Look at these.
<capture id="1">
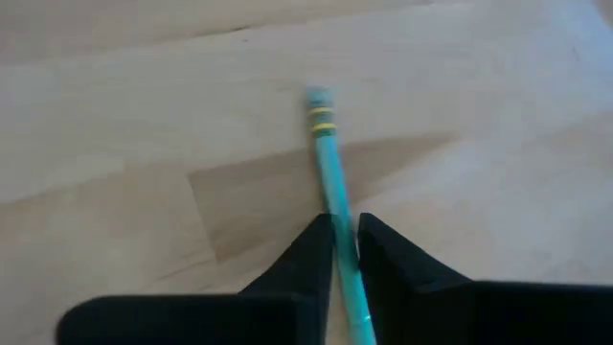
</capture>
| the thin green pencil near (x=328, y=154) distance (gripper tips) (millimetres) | 30 |
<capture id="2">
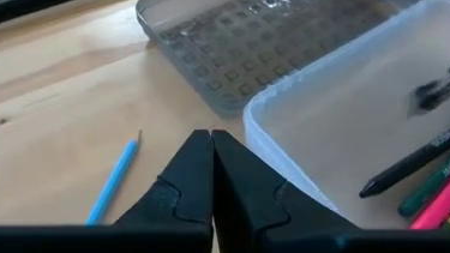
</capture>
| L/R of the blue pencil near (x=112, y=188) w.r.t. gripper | left |
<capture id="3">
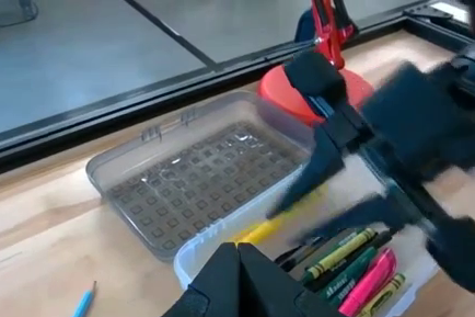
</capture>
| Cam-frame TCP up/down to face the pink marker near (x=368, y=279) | down |
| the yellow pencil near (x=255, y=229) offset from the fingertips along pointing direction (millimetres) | 185 |
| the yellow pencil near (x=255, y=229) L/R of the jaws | right |
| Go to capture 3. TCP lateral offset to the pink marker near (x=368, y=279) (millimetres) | right by 116 |
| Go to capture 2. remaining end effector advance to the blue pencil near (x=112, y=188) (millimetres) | 110 |
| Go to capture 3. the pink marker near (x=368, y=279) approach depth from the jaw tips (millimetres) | 145 |
